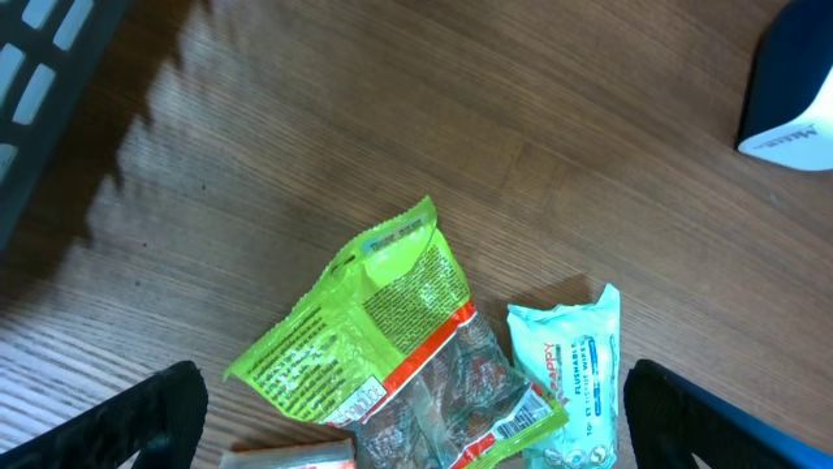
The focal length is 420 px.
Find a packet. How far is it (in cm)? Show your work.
Position in the image: (565, 338)
Edge pixels: (527, 376), (617, 376)
Span in pixels = 617 - 527 = 90 px
Physical span ≈ 5.8 cm
Distance = focal length × physical span / span in pixels = 420 × 5.8 / 90 = 27.1 cm
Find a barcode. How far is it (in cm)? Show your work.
Position in the image: (534, 411)
Edge pixels: (507, 438), (541, 400)
Span in pixels = √((541 - 507)² + (438 - 400)²) = 51 px
Physical span ≈ 3.0 cm
Distance = focal length × physical span / span in pixels = 420 × 3.0 / 51 = 24.7 cm
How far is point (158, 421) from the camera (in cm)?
7.9
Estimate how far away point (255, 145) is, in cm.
24.7
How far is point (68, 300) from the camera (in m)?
0.228
